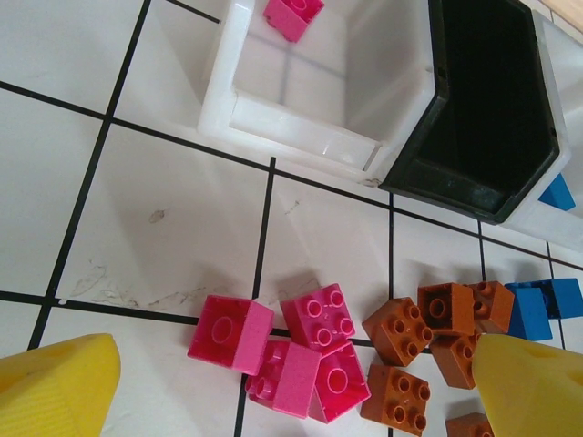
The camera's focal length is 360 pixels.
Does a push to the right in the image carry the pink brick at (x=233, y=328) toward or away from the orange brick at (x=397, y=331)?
Toward
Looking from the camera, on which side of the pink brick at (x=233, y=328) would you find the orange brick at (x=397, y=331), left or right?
Right
